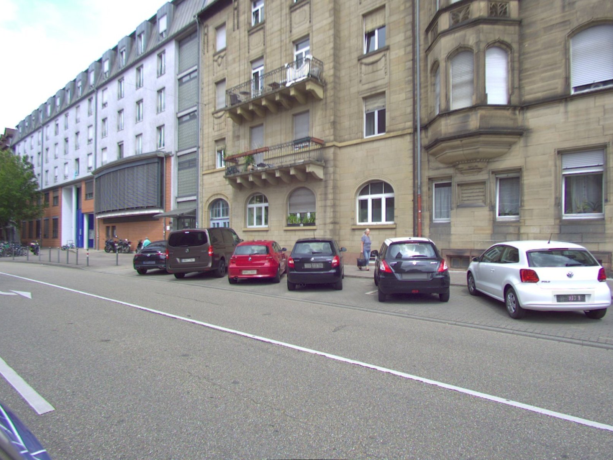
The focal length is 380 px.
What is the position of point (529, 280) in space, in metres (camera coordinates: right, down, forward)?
(4.12, 0.90, 7.02)

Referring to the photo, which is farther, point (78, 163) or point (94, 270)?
point (78, 163)

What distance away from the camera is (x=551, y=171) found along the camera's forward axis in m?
11.9

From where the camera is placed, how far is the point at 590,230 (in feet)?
37.0

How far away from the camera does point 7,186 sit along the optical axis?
1614 inches

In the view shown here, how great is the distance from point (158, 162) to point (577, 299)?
27339 millimetres

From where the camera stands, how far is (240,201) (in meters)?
21.7

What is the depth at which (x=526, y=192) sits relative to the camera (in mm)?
12419

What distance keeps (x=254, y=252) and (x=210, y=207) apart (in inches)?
507

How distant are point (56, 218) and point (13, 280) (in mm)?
35101

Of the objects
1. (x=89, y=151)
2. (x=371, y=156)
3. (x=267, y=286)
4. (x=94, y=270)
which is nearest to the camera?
(x=267, y=286)

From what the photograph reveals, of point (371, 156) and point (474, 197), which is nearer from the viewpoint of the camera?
point (474, 197)

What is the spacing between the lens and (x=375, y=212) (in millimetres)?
16937

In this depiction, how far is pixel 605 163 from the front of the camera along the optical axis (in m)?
11.2

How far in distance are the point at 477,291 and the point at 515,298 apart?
2.35 metres

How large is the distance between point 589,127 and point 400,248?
694 cm

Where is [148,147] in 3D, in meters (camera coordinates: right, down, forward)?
(-12.52, -6.37, 30.35)

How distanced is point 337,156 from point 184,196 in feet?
46.1

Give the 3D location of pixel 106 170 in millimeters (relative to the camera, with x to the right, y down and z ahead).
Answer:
(-17192, -4964, 33060)

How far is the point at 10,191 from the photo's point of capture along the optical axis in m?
41.0

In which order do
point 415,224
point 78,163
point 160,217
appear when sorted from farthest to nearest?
point 78,163 > point 160,217 > point 415,224

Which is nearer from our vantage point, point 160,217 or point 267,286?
point 267,286

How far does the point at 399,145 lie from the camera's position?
15522 millimetres
